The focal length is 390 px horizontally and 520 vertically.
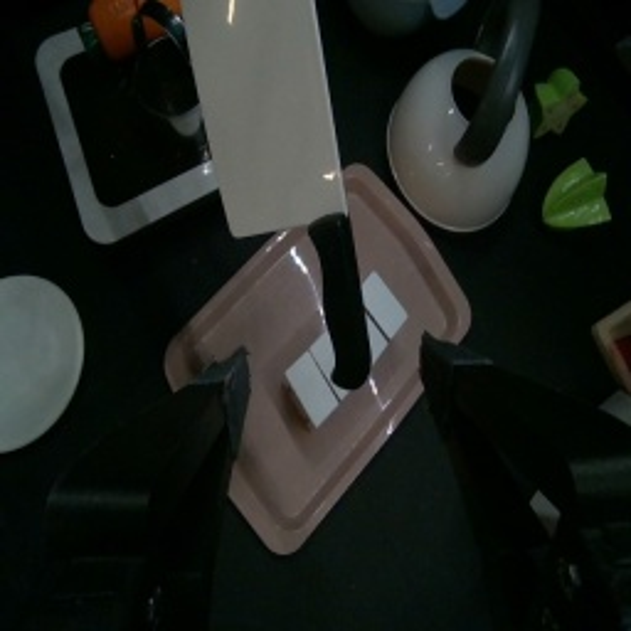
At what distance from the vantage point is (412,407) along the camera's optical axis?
35.5 cm

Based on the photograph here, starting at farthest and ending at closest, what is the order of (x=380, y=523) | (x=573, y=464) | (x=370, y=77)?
(x=370, y=77)
(x=380, y=523)
(x=573, y=464)

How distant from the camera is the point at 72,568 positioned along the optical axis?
0.07 metres

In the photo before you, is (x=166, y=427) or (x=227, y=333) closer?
(x=166, y=427)

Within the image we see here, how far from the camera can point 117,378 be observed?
34.6 cm

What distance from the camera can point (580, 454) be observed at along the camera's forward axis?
0.07 meters

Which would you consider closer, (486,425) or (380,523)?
(486,425)

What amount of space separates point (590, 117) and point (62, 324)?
1.924ft

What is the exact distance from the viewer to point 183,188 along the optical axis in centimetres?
35.9

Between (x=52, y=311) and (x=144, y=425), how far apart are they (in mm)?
328

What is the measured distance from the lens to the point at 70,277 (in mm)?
363

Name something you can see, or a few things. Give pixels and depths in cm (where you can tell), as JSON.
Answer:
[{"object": "desk", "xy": [109, 346], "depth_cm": 35.1}, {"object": "cleaver", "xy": [267, 112]}, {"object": "pink tray", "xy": [425, 297], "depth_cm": 38.0}]

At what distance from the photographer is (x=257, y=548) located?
0.32m

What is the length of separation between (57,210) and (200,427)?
37.3 cm

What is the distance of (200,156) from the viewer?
1.215ft

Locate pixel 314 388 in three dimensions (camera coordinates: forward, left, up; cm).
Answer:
(32.4, 0.1, -4.0)

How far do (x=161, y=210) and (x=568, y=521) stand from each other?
1.166ft

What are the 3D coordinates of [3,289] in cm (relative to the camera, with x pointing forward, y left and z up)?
(35.1, 28.5, 2.4)
